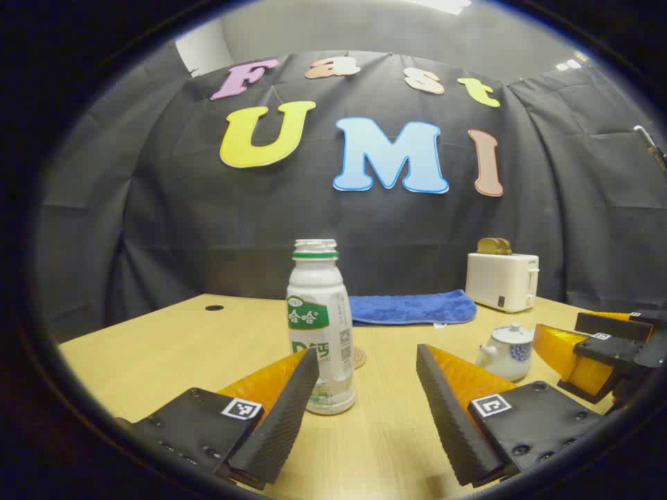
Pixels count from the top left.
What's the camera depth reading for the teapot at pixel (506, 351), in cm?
17 centimetres.
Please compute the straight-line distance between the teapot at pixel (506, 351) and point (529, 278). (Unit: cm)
42 centimetres.
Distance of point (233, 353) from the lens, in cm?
32 centimetres.
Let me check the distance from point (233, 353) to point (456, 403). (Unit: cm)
37 centimetres.
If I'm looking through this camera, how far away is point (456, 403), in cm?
6 centimetres.
